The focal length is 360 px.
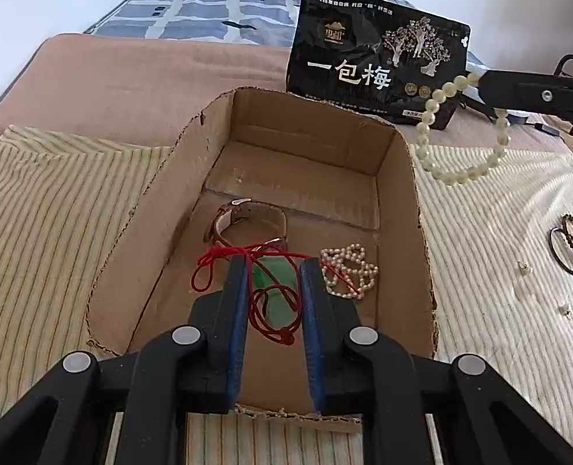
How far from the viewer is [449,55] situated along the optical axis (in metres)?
0.39

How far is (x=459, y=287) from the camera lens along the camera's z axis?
0.915 feet

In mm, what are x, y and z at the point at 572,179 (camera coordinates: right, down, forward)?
(467, -63, 438)

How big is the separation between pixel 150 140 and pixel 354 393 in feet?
1.07

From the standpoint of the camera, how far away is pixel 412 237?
0.778 feet

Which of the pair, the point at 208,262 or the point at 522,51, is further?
the point at 522,51

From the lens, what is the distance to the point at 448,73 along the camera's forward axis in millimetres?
403

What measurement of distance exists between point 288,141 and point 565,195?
0.42 metres

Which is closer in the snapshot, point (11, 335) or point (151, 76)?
point (11, 335)

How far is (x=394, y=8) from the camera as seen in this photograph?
35.9cm

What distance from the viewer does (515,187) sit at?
0.39 m

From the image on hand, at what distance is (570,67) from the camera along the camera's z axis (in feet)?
4.83

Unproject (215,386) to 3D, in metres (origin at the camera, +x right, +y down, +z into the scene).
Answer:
(-0.015, 0.034, 0.072)

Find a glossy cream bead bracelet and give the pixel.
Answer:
(456, 153)

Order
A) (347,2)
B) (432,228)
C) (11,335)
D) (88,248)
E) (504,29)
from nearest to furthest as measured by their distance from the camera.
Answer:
(11,335) < (88,248) < (432,228) < (347,2) < (504,29)

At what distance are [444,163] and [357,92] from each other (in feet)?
0.46

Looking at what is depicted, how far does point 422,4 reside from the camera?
141.5cm

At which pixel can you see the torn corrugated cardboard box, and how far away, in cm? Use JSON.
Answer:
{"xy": [410, 228], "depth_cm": 24.4}

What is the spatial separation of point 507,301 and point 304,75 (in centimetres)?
33.8

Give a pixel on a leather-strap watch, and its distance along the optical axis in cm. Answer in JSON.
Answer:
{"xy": [251, 220], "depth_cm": 28.3}

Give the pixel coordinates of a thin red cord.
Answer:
[265,304]
